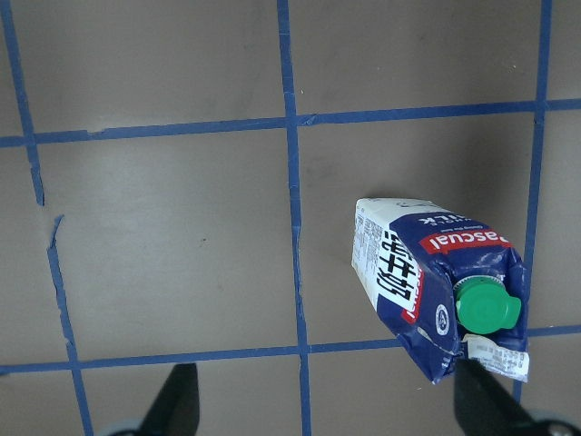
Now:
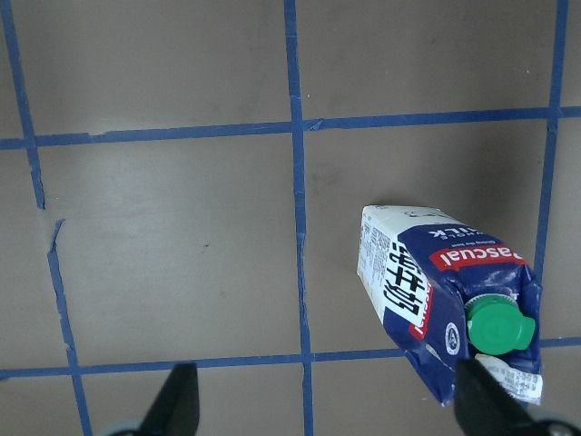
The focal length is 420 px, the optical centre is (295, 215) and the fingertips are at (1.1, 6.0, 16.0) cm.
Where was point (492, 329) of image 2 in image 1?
[480, 309]
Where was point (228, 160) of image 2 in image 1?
[224, 155]
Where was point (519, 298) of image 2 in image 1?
[506, 279]
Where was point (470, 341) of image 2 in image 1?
[459, 321]
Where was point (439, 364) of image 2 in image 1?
[430, 345]
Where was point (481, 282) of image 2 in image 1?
[469, 264]
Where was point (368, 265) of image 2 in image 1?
[361, 256]
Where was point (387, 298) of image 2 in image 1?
[380, 285]
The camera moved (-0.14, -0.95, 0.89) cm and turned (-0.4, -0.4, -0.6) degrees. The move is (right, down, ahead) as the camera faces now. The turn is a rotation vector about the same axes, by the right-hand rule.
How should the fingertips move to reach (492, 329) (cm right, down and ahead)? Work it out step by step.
Same point in image 1: (480, 309)
Lens distortion: small
Corrected for the turn = (480, 309) rotated by (0.4, 0.4, 0.6) degrees = (482, 308)
Disparity in y = 308 - 329 = -21 px
Pixels from centre = 308 - 215 = 93 px
Depth = (focal length * move down - pixels from centre * move ahead) / disparity = (420 * (-0.95) - 93 * 0.89) / (-21) = (-399 - 82.77) / (-21) = -481.77 / (-21) = 22.9 cm
Right of the camera = (x - centre x) * depth / focal length = (492 - 295) * 22.9 / 420 = 10.7 cm
Down from the camera = (y - centre y) * depth / focal length = (329 - 215) * 22.9 / 420 = 6.2 cm
Offset = (right, down, depth) - fingertips = (10.7, 6.2, 22.9) - (1.1, 6.0, 16.0) = (9.6, 0.2, 6.9) cm
Between the fingers? no
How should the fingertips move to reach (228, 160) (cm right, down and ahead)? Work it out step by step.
Same point in image 1: (224, 155)
Lens distortion: small
Corrected for the turn = (224, 155) rotated by (0.4, 0.4, 0.6) degrees = (228, 151)
Disparity in y = 151 - 160 = -9 px, too small to triangulate
Depth ~ 39.0 cm
Right of the camera = (x - centre x) * depth / focal length = (228 - 295) * 39.0 / 420 = -6.2 cm
Down from the camera = (y - centre y) * depth / focal length = (160 - 215) * 39.0 / 420 = -5.1 cm
Offset = (right, down, depth) - fingertips = (-6.2, -5.1, 39.0) - (1.1, 6.0, 16.0) = (-7.3, -11.1, 23.0) cm
Between the fingers? no
